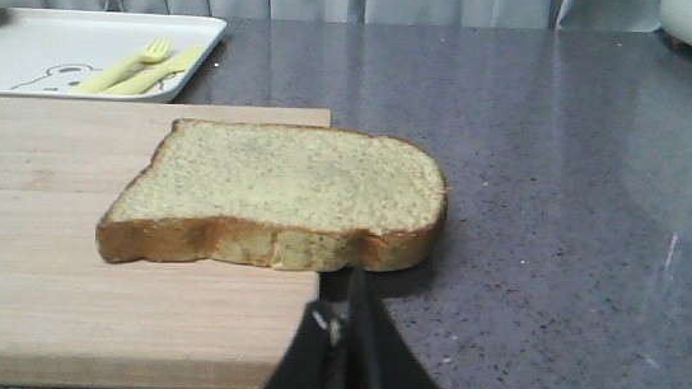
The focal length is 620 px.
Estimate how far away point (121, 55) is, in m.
0.568
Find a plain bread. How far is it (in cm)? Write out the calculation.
Position in the image: (288, 196)
Endpoints: (123, 189), (447, 203)
Size in the image = √((447 − 123)² + (203 − 189)²) = 324 px
True size ≈ 14.3 cm
Depth = focal length × true size ÷ size in the image = 620 × 14.3 ÷ 324 = 27.4 cm
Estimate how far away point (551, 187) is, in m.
0.366
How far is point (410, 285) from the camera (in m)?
0.275
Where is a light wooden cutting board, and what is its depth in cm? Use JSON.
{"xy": [33, 253], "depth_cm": 25.8}
